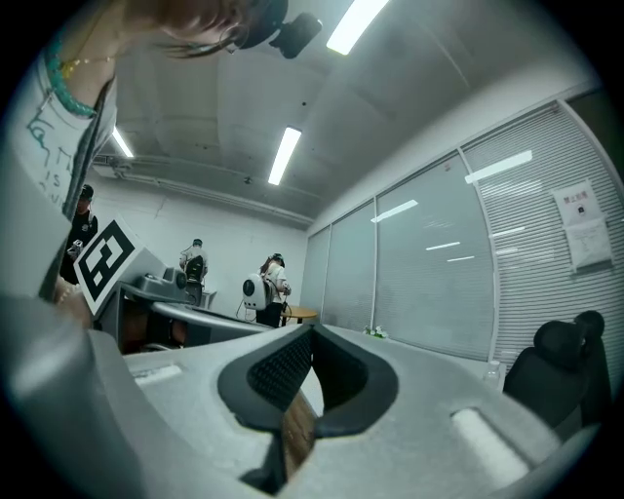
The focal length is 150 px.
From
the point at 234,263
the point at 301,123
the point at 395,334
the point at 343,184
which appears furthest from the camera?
the point at 234,263

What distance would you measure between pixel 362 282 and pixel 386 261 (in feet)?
1.386

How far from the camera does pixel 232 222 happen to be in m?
3.332

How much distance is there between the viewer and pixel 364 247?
1.904 m

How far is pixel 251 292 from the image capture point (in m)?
1.441

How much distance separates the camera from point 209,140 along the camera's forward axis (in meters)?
2.464

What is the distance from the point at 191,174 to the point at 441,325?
5.224 metres

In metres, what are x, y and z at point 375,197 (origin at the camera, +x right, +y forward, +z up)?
(0.856, 1.840, 0.726)

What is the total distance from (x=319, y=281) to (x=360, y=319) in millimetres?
1284

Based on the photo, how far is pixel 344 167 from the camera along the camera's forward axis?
9.443ft

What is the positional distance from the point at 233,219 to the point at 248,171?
4.348ft

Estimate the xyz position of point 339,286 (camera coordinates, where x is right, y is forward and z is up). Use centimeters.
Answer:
(41.3, 218.5, -53.7)

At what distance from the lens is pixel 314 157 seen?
9.355 ft

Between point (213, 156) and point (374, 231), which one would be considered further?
point (213, 156)

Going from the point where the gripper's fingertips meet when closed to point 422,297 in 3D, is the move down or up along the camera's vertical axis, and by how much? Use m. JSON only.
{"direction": "down", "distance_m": 0.345}

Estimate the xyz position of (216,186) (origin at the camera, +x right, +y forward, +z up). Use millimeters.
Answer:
(-2404, 3150, 1617)

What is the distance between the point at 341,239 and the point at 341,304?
1.055 metres

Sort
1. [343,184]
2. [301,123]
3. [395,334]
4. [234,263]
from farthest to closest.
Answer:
[234,263] > [343,184] > [301,123] > [395,334]

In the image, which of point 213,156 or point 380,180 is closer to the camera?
point 380,180

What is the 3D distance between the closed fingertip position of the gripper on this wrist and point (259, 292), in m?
1.456

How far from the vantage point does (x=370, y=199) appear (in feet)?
6.349

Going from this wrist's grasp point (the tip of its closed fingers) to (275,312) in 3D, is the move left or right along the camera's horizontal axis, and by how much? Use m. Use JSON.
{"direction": "left", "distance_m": 0.469}

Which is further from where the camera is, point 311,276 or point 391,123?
point 311,276

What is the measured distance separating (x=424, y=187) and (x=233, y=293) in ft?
12.302

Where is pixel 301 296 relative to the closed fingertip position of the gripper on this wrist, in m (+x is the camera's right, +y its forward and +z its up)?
(-0.250, 3.280, -1.035)

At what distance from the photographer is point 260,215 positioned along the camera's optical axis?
3650 millimetres

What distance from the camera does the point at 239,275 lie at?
313.5cm
